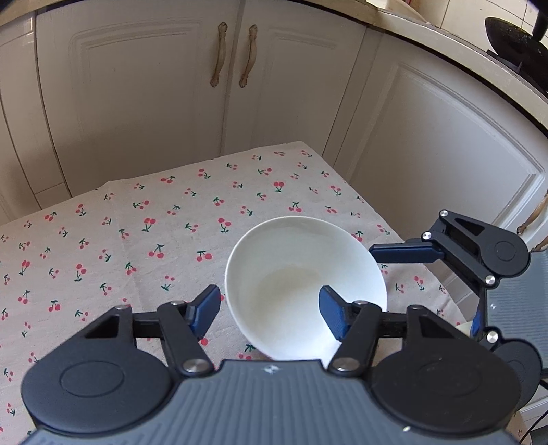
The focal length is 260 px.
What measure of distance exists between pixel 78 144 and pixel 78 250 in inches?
12.62

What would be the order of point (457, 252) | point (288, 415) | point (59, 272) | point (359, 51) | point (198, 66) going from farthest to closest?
point (359, 51) → point (198, 66) → point (59, 272) → point (457, 252) → point (288, 415)

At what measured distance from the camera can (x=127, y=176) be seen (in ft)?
1.630

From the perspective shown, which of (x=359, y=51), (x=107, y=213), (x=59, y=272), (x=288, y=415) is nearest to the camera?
(x=288, y=415)

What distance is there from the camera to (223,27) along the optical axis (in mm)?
365

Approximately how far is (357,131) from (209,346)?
714 millimetres

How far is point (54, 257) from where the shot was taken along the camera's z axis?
179 mm

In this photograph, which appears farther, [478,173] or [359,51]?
[359,51]

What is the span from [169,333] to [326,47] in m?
0.675

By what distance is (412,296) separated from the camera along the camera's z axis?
227 mm

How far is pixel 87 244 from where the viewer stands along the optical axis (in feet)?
0.649

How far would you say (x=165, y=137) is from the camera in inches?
19.26

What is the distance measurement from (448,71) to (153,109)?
645 mm

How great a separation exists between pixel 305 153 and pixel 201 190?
16.3 cm

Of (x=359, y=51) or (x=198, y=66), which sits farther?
(x=359, y=51)

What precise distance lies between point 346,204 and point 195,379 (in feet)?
0.912

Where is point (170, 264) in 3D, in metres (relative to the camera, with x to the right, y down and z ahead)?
(-0.087, 0.030, 0.207)

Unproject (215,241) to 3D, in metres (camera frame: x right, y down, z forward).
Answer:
(-0.051, 0.011, 0.232)

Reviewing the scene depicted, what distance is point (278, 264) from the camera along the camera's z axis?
18.3 cm

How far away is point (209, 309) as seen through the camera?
0.389 feet

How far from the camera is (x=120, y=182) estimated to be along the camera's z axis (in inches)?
9.94

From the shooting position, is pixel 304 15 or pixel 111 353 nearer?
pixel 111 353

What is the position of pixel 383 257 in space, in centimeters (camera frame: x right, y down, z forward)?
(8.5, 2.1, 18.0)
